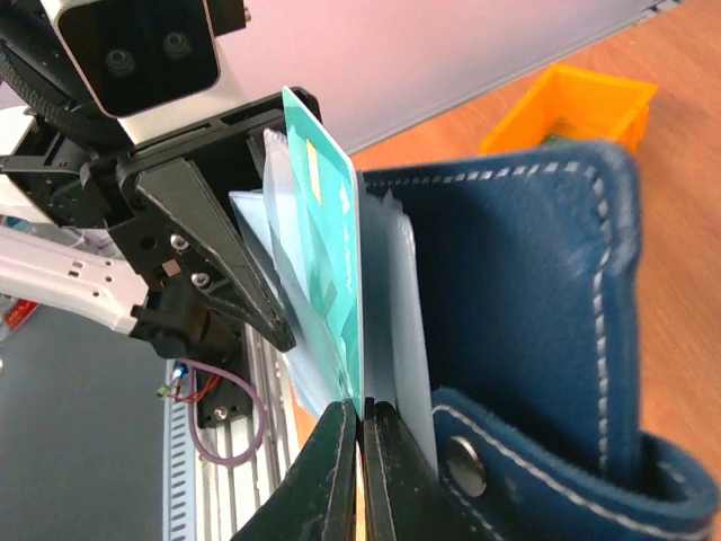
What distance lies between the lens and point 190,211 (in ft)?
0.496

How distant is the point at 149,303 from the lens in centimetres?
44.3

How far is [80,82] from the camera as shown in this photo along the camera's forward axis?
205 mm

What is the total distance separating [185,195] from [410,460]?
4.85 inches

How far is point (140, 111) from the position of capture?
162mm

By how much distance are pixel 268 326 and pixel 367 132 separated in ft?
2.126

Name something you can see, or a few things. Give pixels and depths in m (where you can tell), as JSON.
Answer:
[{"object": "navy cover", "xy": [530, 282]}, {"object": "card", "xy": [325, 259], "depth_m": 0.102}]

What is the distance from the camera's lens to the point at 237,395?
0.518 meters

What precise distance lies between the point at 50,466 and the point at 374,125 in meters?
0.674

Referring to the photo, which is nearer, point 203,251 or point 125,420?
point 203,251

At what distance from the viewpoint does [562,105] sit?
0.544 metres

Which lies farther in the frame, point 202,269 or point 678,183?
point 678,183

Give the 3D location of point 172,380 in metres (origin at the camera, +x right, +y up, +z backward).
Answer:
(-0.228, -0.140, -0.544)

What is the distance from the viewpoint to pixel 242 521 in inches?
17.81

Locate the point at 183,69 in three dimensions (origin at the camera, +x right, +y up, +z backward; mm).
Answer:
(-62, 71, -157)

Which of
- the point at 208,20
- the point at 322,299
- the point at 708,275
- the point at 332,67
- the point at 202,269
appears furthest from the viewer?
the point at 332,67

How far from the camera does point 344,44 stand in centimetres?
61.2

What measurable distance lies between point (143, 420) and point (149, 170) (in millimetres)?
502
